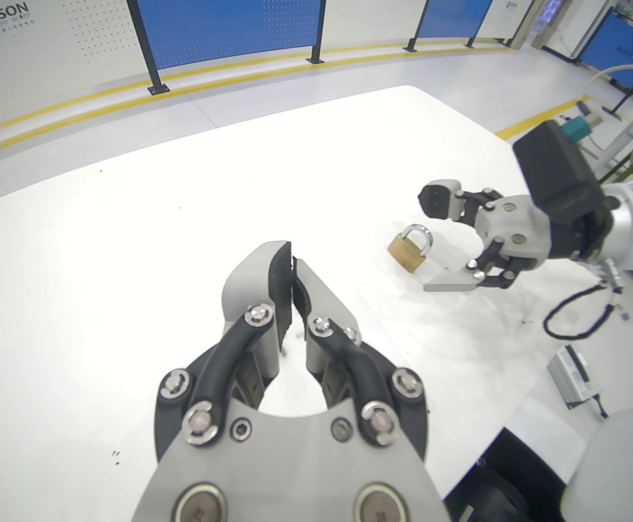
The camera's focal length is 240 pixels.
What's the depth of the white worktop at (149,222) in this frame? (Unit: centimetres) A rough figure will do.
That's 31 cm.

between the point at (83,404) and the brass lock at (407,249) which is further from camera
The brass lock at (407,249) is more distant.

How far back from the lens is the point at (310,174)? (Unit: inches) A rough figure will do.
Maybe 15 in.

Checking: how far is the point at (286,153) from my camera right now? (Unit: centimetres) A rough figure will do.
41 cm or so.

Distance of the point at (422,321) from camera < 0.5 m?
Yep.

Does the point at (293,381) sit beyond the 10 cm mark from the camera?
Yep.

